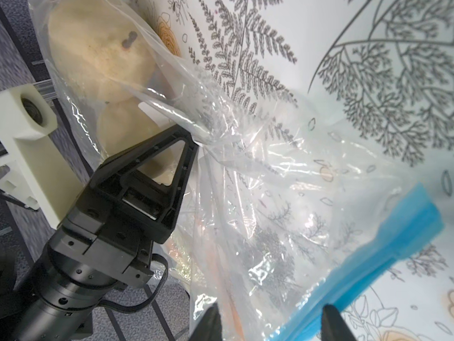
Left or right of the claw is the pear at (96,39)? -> Left
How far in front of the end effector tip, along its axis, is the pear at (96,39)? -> ~14.4 centimeters
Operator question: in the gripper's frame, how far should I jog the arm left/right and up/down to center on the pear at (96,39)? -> Left 11.9 centimeters, then up 7.2 centimeters
